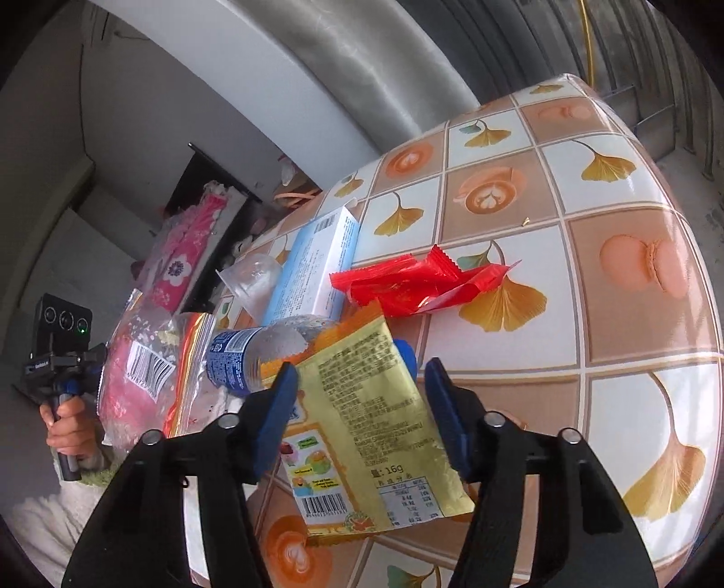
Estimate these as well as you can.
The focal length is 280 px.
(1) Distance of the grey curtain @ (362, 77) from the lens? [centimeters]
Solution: I'd say 48.0 cm.
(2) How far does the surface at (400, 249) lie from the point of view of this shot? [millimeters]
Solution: The depth is 227 mm.
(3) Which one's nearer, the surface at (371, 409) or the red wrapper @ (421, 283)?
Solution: The surface at (371, 409) is the nearer one.
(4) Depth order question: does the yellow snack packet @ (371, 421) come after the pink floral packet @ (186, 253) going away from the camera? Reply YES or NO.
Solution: NO
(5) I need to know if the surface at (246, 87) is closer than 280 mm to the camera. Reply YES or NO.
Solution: NO
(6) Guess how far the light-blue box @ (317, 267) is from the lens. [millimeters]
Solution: It's about 233 mm away.
